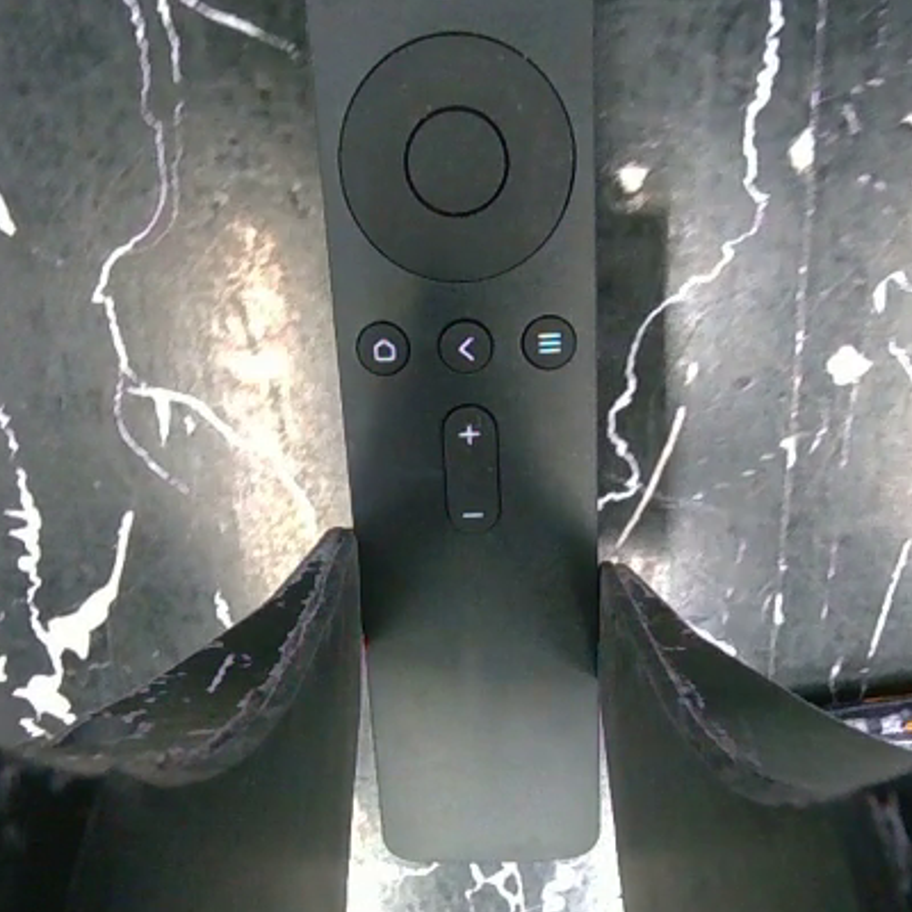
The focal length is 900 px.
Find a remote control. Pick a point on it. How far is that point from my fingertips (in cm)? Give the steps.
Where the fingertips would meet: pixel (495, 591), depth ≈ 14.9 cm
Remote control: pixel (448, 33), depth ≈ 11.8 cm
Ahead = object depth − fingertip depth = 11.8 − 14.9 = -3.1 cm
Right of the fingertips ≈ -0.6 cm
Down from the fingertips ≈ -7.8 cm
Distance = √(ahead² + right² + down²) = √((-3.1)² + (-0.6)² + (-7.8)²) = 8.4 cm
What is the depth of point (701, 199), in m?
0.142
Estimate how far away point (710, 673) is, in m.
0.096
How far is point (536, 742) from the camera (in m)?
0.154
